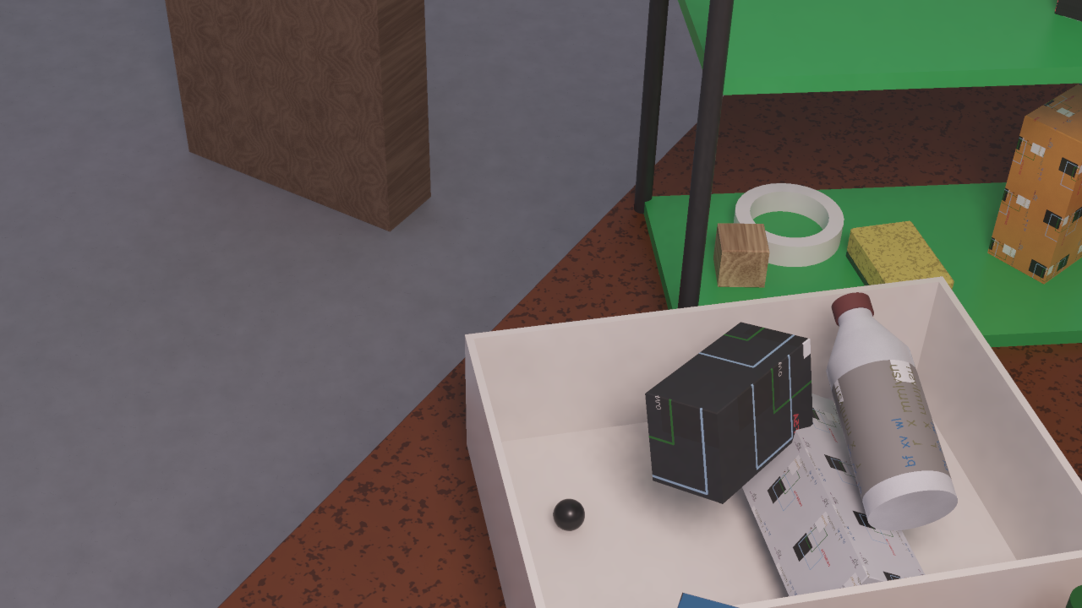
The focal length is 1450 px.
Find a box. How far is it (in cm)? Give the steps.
Position in the image: (729, 410)
Opposite edges: (653, 476), (807, 338)
Size in pixels = √((807 - 653)² + (476 - 338)²) = 207 px
Actual size ≈ 15.4 cm
Distance from the camera = focal length · actual size / size in pixels = 1450 · 15.4 / 207 = 107.9 cm
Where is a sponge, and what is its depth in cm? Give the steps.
Position in the image: (893, 254)
Opposite edges: (846, 252), (935, 255)
Size in pixels = √((935 - 846)² + (255 - 252)²) = 89 px
Actual size ≈ 8.2 cm
Distance from the camera = focal length · actual size / size in pixels = 1450 · 8.2 / 89 = 133.6 cm
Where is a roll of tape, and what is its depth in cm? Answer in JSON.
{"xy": [797, 204], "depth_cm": 143.8}
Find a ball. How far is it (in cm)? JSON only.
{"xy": [569, 514], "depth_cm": 111.7}
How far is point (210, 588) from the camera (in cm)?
221.0
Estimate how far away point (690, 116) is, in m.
3.270
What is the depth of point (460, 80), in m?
3.370
